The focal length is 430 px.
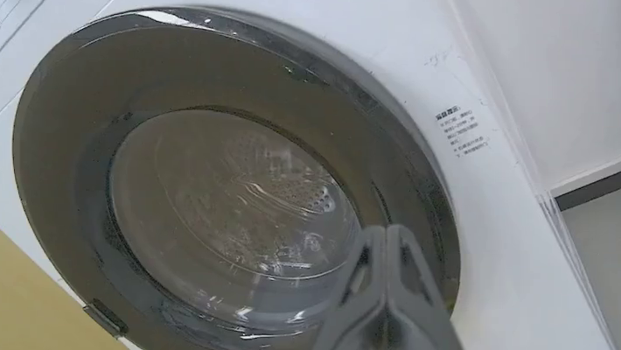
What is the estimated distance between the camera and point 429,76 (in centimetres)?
35.5

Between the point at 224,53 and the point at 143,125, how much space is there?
15.2 cm

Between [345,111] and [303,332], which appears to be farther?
[303,332]

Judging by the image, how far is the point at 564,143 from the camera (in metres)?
0.825

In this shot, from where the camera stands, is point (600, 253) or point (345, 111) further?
point (600, 253)

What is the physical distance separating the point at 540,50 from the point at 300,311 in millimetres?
635

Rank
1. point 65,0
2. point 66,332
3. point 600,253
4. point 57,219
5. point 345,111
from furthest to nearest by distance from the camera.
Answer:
point 66,332 → point 600,253 → point 57,219 → point 65,0 → point 345,111

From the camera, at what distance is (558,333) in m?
0.438

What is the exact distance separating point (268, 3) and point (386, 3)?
96 millimetres

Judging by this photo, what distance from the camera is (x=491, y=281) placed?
1.411ft

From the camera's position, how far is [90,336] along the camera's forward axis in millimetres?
1170

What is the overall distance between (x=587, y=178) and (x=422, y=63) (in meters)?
0.698

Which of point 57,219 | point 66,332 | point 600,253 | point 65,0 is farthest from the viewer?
point 66,332

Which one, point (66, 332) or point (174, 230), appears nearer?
point (174, 230)

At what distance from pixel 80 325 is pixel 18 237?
2.195ft

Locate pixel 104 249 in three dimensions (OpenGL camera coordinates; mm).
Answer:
(-248, -92, -556)

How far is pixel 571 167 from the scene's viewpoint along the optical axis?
33.11 inches

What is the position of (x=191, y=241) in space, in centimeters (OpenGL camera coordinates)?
(-15.0, -8.6, -57.0)

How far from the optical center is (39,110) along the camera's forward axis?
0.454 m

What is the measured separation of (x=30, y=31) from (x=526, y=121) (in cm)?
79.2

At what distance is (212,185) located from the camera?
0.525 m

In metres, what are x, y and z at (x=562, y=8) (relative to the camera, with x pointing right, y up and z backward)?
(0.442, 0.297, -0.724)

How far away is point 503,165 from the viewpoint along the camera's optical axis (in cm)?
36.9
